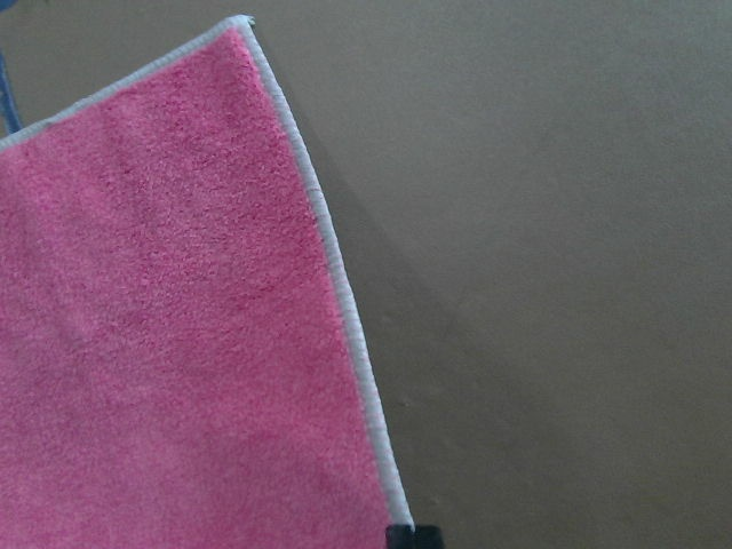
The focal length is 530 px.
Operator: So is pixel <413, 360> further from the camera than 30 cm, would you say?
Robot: No.
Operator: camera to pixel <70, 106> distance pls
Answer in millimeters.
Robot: 256 mm.
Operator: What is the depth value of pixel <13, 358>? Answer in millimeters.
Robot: 249 mm.
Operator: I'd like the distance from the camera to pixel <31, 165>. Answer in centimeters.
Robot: 25.6 cm.
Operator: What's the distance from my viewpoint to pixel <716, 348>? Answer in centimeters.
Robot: 20.6 cm.
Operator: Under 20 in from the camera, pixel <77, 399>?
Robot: Yes.
